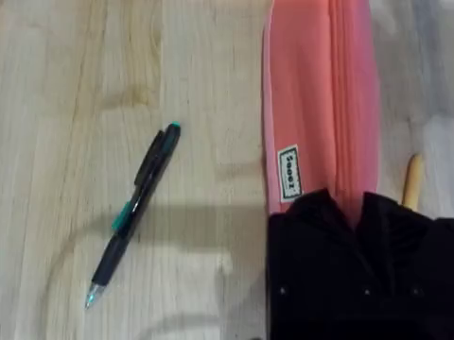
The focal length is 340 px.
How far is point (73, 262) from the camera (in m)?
0.25
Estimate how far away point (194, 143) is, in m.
0.28
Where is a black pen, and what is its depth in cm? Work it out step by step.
Location: (165, 142)
Edge pixels: (85, 306), (174, 122)
Apparent span = √((174 - 85)² + (306 - 122)²) = 204 px
True span ≈ 14.7 cm
Distance from the camera = focal length × true span / apparent span = 340 × 14.7 / 204 = 24.5 cm
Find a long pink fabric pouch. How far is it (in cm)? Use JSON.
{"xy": [321, 79], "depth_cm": 20.2}
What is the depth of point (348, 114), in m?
0.19
